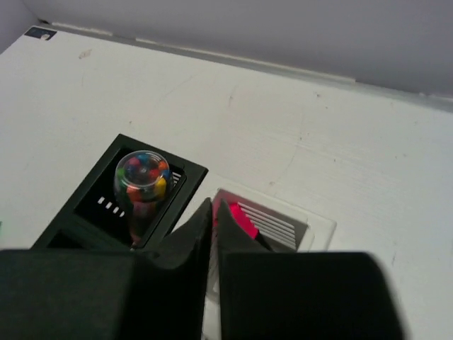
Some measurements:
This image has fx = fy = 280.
Question: The black holder at column 90, row 222: left or right of the hand?
(1) left
(2) right
Answer: (1) left

Question: Is the black holder at column 90, row 222 still farther away than 1 centimeter along the line the tool tip is pointing?
(1) Yes
(2) No
Answer: (1) Yes

